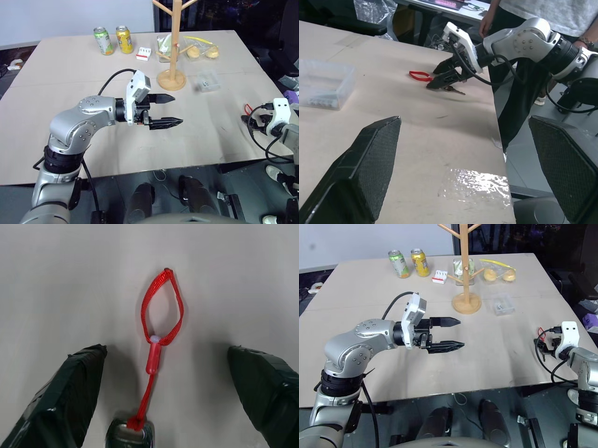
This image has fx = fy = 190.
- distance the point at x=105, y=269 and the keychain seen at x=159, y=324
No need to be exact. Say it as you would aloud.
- two inches
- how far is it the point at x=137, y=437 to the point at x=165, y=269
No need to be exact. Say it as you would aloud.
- four inches
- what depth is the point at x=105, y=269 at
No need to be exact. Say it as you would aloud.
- five inches
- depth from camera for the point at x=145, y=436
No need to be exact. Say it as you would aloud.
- four inches
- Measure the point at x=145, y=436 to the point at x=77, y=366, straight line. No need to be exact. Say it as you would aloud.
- two inches
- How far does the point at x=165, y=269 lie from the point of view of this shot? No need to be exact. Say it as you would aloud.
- four inches
